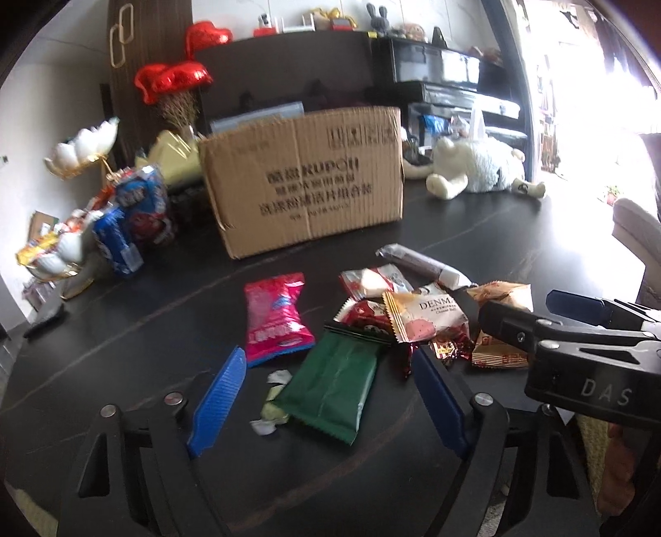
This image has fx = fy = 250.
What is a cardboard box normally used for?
Packing, storing or shipping things
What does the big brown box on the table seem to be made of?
It seems to be made of corrugated cardboard.
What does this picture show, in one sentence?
A gripper reaches toward a small pile of colourful wrapped snacks on a dark table, with a cardboard box and a plush toy behind them.
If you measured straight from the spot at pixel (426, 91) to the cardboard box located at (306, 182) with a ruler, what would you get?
1.497 m
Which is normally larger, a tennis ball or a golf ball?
A tennis ball
